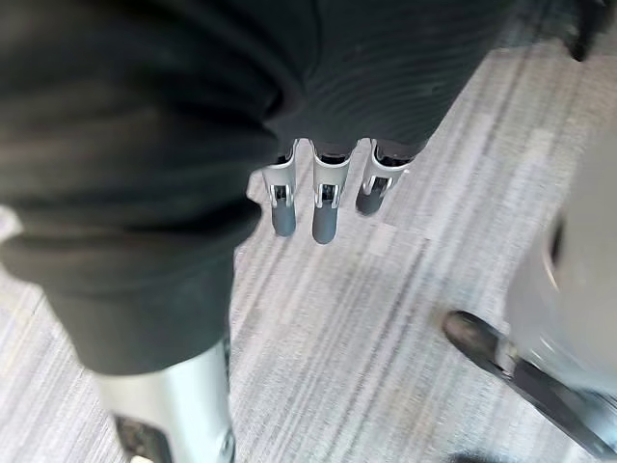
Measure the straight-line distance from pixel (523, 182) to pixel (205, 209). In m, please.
Roughly 0.632 meters
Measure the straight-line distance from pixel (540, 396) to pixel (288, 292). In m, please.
Roughly 0.429 meters
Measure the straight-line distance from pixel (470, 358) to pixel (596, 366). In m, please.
Roughly 0.349 meters
